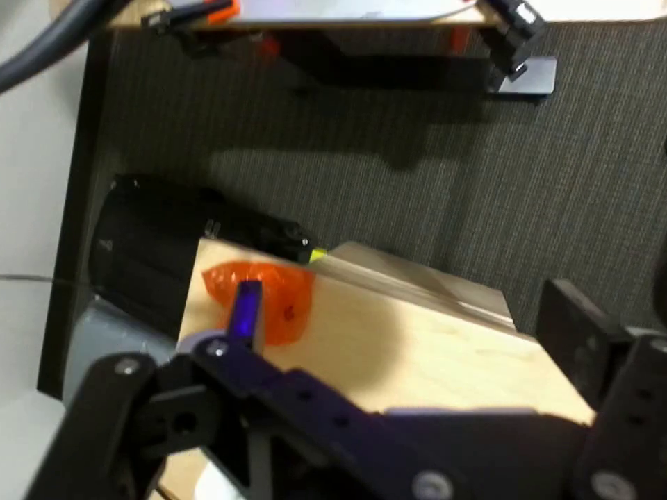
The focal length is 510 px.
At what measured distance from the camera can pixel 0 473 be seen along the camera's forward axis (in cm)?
127.8

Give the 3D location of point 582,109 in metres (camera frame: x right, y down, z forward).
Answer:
(0.584, -0.331, 1.231)

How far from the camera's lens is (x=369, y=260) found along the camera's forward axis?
1212mm

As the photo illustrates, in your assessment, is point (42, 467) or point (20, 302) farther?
point (20, 302)

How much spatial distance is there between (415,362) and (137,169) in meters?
1.253

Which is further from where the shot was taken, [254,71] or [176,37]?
[254,71]

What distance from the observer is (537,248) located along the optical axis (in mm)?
1297

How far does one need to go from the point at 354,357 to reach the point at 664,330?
100.4 centimetres

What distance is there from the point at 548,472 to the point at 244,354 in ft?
0.206

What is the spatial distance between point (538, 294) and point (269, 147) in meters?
0.813

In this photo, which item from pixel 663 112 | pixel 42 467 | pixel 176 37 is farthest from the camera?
pixel 663 112

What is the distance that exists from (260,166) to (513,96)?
0.683 metres

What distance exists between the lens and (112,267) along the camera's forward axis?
4.351 feet

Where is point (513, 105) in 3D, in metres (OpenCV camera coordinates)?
(0.437, -0.351, 1.265)

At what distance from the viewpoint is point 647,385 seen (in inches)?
3.88

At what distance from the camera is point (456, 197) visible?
4.355 ft

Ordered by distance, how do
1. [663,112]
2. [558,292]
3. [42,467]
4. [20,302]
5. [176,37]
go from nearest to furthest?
1. [42,467]
2. [558,292]
3. [176,37]
4. [663,112]
5. [20,302]

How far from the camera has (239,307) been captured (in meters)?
0.137

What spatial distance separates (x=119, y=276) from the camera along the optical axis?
1322 mm

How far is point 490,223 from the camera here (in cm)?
131.6

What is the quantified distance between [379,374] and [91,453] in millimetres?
535

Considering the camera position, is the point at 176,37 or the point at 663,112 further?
the point at 663,112

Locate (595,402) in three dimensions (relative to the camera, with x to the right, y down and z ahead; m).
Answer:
(0.067, 0.039, 0.133)
